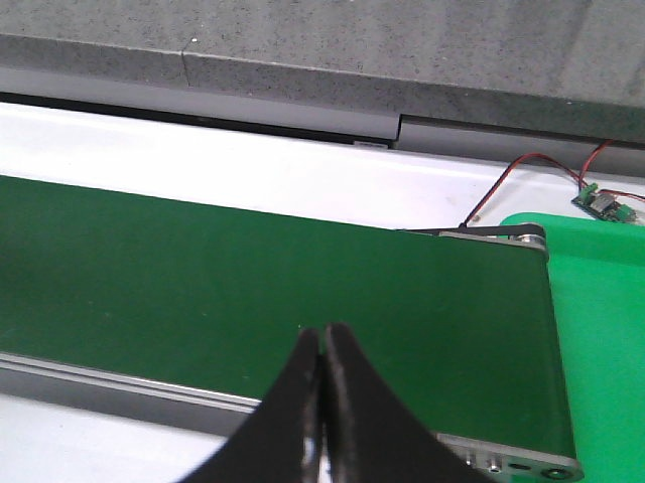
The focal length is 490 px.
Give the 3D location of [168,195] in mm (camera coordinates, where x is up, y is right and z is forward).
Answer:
(34, -150, 497)

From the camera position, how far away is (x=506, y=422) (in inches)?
11.05

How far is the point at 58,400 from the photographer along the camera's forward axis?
34.4 cm

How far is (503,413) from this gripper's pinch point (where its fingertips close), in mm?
209

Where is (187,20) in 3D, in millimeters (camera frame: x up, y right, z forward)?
(231, -145, 552)

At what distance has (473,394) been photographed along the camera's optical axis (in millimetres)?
291

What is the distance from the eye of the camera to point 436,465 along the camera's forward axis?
0.062 m

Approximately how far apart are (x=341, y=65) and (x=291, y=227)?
203 millimetres

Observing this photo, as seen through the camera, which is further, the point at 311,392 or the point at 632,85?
the point at 632,85

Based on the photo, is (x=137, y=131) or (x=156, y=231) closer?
(x=156, y=231)

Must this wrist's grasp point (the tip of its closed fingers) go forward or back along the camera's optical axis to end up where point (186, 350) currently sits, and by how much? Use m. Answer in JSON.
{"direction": "forward", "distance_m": 0.193}

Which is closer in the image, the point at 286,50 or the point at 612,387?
the point at 612,387

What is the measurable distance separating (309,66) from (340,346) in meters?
0.434

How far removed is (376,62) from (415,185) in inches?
5.11

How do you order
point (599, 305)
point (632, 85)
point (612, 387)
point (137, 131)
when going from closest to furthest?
1. point (612, 387)
2. point (599, 305)
3. point (632, 85)
4. point (137, 131)

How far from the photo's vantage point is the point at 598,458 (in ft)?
1.073

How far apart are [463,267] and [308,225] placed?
118 mm

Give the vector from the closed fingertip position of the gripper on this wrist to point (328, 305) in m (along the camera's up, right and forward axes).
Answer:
(-0.019, 0.003, 0.217)

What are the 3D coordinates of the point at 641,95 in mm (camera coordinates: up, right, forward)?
(126, 300, 465)

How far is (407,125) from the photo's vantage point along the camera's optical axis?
539 mm

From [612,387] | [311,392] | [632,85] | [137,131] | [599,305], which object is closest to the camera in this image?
[311,392]

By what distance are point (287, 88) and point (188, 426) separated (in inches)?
13.02

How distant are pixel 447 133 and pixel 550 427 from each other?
13.16 inches

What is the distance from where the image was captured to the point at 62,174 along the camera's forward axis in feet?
1.687

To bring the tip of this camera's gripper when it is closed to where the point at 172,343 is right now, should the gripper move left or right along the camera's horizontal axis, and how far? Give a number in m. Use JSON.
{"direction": "left", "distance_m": 0.095}

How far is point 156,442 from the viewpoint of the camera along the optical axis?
1.100ft

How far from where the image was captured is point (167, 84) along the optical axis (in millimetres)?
532
